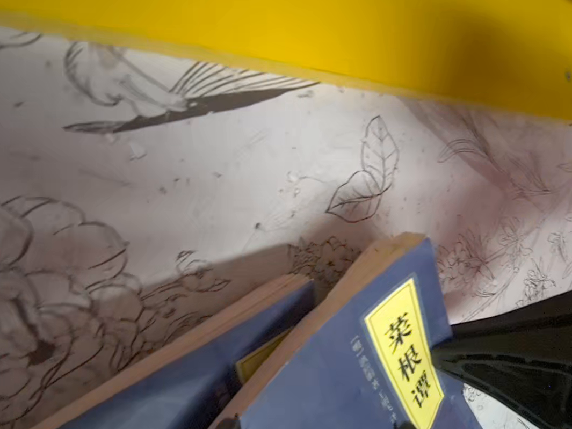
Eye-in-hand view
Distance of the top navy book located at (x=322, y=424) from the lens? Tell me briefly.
Depth: 5.8 in.
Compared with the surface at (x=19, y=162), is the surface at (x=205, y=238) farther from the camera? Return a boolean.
True
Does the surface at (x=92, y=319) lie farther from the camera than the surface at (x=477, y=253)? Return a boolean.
False
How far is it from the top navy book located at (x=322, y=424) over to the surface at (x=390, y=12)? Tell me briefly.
I get 8.1 in.
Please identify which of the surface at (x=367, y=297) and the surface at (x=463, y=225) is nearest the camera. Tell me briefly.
The surface at (x=367, y=297) is closest.
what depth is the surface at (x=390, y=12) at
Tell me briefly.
8.3 in, roughly.
